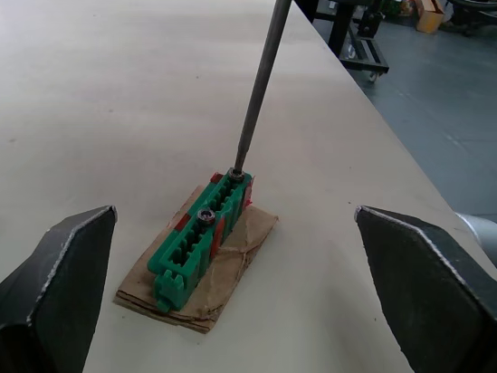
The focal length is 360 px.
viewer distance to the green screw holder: 4 in
